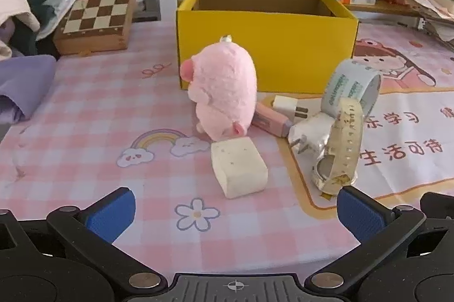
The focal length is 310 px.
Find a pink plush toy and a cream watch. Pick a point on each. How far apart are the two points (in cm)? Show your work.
Pink plush toy: at (220, 76), depth ~ 30.9 cm
Cream watch: at (334, 169), depth ~ 26.0 cm
Offset in the image plane ~ 13.3 cm
Depth offset = 30.9 - 26.0 = 4.9 cm
Straight-line distance = sqrt(offset in the image plane**2 + depth offset**2) = sqrt(13.3**2 + 4.9**2) = 14.2 cm
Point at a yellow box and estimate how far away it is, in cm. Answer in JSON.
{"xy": [297, 32], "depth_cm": 38.8}
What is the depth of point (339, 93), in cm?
33.9
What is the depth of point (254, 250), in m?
0.243
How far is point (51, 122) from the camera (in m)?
0.369
